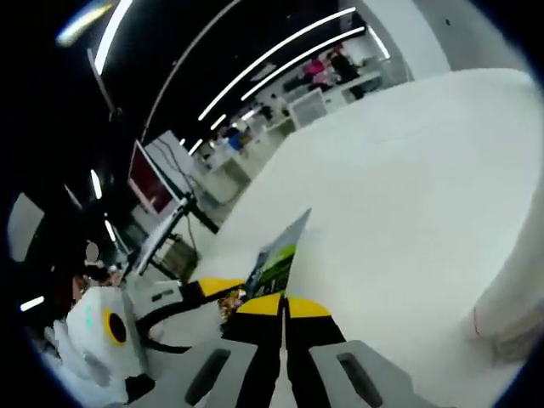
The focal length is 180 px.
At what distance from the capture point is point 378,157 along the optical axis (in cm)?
27.5

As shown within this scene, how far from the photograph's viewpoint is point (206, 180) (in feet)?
10.869

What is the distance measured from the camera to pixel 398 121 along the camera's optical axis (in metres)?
0.323

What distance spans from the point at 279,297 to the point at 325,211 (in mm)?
186

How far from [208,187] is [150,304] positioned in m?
3.563

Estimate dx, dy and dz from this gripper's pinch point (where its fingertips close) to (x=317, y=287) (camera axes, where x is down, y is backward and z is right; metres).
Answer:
(0.024, -0.048, 0.025)

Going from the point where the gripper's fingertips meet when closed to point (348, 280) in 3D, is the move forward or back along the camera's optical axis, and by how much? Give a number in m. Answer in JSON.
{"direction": "forward", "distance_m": 0.032}

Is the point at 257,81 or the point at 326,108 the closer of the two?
the point at 326,108

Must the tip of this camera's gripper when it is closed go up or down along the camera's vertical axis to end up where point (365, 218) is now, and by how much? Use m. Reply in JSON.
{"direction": "up", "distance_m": 0.047}

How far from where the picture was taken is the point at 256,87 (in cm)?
365.2

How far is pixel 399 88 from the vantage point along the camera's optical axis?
51.5cm

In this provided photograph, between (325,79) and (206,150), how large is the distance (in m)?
3.485

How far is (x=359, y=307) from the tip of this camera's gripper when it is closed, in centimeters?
6.1

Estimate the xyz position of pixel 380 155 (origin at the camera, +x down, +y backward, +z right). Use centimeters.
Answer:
(-10.2, -27.6, 17.3)

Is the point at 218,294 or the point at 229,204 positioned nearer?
the point at 218,294

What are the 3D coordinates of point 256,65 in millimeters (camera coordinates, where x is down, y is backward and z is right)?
(-3546, -3258, -651)

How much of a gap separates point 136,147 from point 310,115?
149.4 cm

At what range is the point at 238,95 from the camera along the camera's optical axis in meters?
3.772

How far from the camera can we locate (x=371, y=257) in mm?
160

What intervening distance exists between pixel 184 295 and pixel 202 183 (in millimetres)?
3567

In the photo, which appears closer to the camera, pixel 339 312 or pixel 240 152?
pixel 339 312

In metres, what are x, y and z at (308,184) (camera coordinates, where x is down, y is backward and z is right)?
(-0.056, -0.361, 0.053)

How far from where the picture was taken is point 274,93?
370.9 cm

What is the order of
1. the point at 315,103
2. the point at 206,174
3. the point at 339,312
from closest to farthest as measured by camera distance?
the point at 339,312, the point at 315,103, the point at 206,174

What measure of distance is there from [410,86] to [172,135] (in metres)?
4.808

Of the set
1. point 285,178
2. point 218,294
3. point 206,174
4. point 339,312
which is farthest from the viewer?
point 206,174

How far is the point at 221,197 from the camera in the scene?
348.4 centimetres
